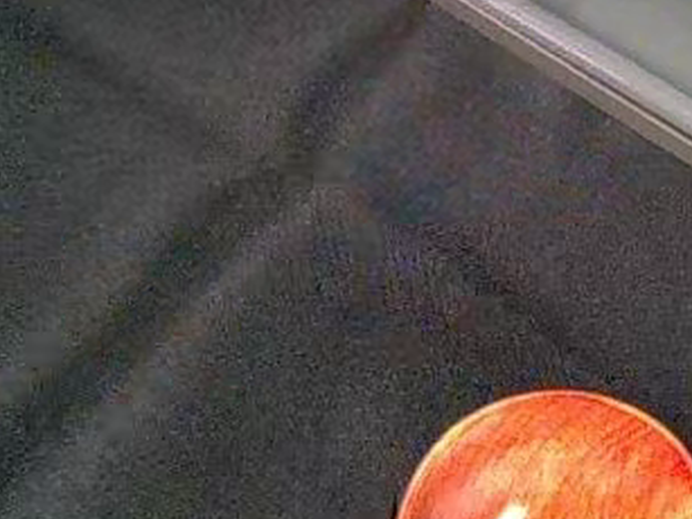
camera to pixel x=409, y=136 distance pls About 0.235 meters.
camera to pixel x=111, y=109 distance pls About 0.251 meters.
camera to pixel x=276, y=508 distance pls About 0.208 meters.
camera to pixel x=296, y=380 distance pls About 0.217 meters.
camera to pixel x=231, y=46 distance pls About 0.252 meters.
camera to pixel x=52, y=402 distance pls About 0.225 meters.
